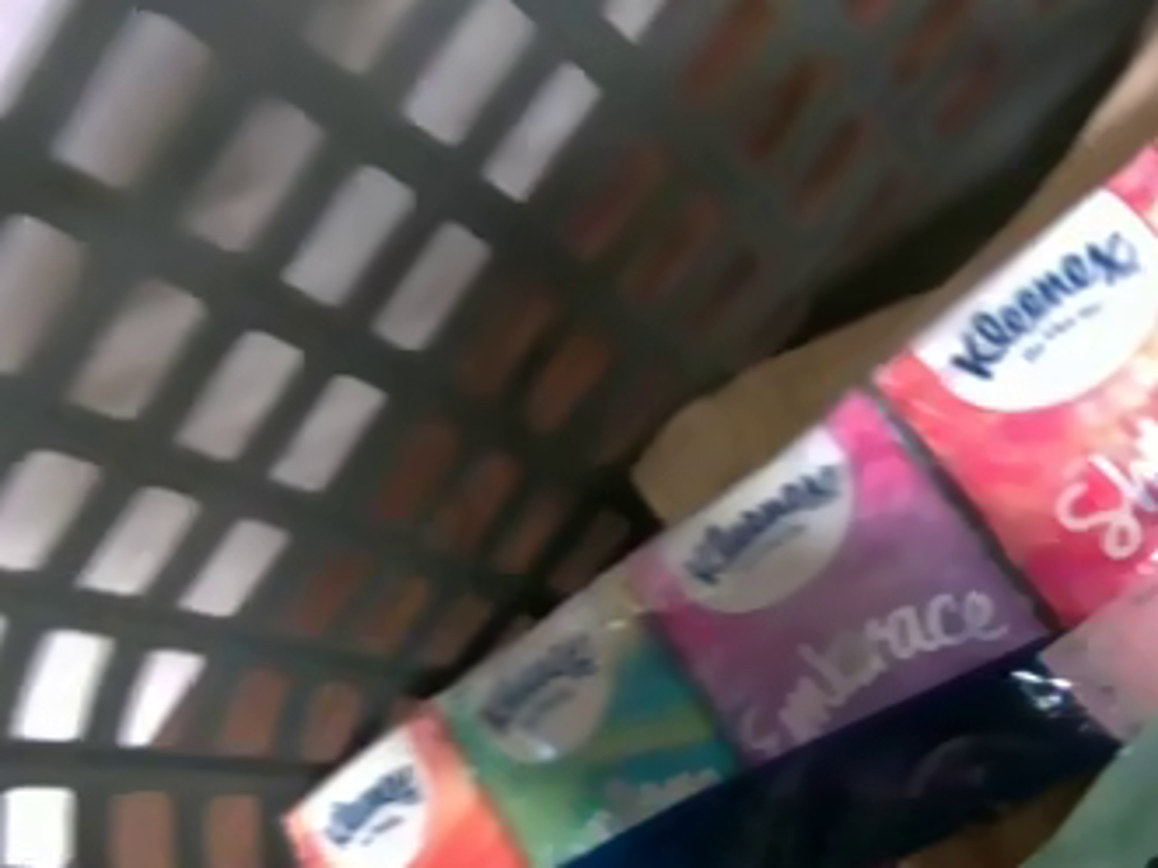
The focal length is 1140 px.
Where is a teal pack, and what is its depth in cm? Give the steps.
Pixel: (579, 719)
Opposite edges: (521, 638), (643, 821)
Size in pixels = √((643 − 521)² + (821 − 638)²) = 220 px
Real size ≈ 4.0 cm
Distance = focal length × real size ÷ size in pixels = 1140 × 4.0 ÷ 220 = 20.7 cm
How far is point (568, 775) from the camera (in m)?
0.207
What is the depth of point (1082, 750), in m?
0.172
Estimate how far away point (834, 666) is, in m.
0.186
